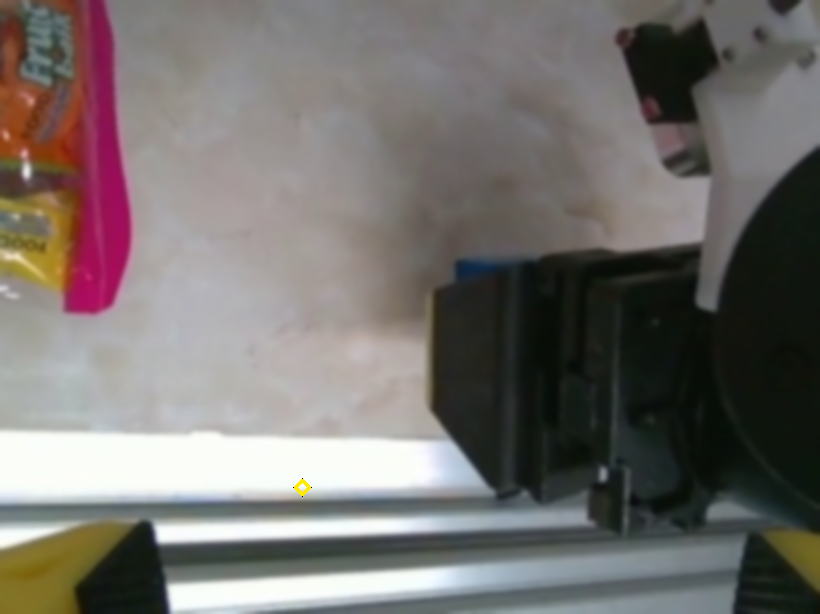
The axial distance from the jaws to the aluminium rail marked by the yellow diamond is fifteen centimetres.
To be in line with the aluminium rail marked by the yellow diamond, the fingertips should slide five centimetres left.
